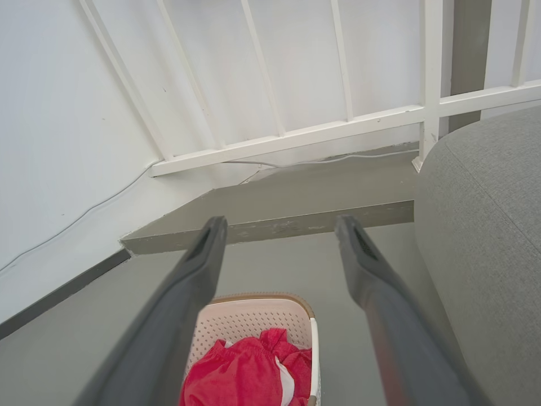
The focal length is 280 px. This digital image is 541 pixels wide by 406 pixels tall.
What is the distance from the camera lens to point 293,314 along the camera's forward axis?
0.50 metres

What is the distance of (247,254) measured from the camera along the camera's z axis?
81.9cm

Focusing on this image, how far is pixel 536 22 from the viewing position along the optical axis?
576mm

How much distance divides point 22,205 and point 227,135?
0.67 meters

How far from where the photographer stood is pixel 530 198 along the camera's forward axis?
10.28 inches

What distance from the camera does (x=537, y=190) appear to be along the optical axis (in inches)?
10.29

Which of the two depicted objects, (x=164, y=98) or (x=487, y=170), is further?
(x=164, y=98)

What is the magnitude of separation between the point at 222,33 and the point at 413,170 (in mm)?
725

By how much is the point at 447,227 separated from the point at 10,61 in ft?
3.29

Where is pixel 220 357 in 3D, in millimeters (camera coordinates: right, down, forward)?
(-95, 293, 521)

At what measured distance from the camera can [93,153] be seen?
0.83 metres

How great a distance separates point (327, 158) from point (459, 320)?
0.74 metres

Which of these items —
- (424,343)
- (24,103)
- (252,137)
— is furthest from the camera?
(252,137)

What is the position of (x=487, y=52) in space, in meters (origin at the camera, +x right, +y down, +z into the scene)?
(0.615, -0.425, 0.745)

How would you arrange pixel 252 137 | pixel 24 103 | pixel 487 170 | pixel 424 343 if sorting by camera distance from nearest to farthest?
pixel 424 343 → pixel 487 170 → pixel 24 103 → pixel 252 137

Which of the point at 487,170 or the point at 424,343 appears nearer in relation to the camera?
the point at 424,343

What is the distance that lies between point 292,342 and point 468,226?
382 mm

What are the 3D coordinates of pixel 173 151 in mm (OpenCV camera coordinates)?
(-334, -179, 952)

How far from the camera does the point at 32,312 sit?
2.848 ft

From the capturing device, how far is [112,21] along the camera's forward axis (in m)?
0.73

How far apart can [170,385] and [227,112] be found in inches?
40.46

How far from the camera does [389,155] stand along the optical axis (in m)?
0.90
